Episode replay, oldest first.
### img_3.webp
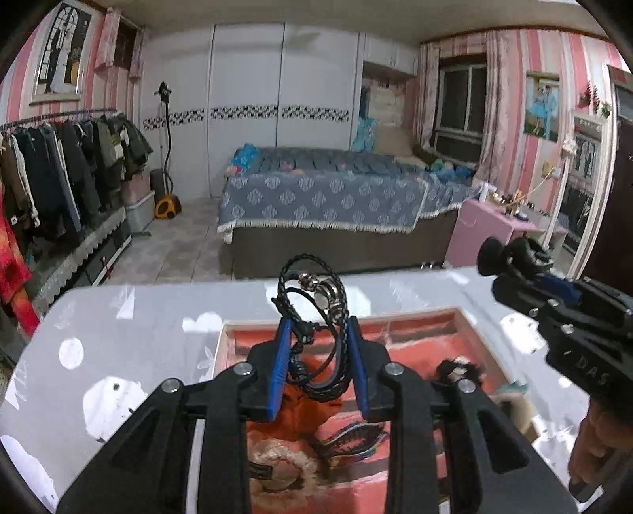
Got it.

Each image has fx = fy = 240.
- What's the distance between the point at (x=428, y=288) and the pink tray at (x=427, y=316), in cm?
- 10.5 cm
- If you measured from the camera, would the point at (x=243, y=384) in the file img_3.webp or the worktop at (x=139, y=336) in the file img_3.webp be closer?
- the point at (x=243, y=384) in the file img_3.webp
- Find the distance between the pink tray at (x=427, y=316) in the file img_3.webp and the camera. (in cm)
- 31.6 cm
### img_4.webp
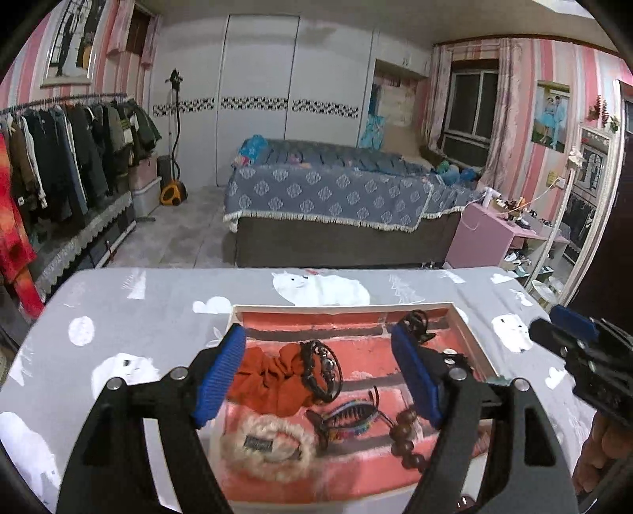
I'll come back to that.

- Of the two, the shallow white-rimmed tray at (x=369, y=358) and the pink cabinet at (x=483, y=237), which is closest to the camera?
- the shallow white-rimmed tray
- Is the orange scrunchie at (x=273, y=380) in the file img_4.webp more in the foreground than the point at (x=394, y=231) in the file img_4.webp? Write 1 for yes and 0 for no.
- 1
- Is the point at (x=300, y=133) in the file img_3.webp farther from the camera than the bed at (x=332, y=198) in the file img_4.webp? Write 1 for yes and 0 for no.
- 1
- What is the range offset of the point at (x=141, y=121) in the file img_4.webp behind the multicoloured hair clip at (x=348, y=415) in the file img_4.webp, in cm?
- 129.5 cm
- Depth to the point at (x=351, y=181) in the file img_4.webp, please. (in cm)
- 136.5 cm
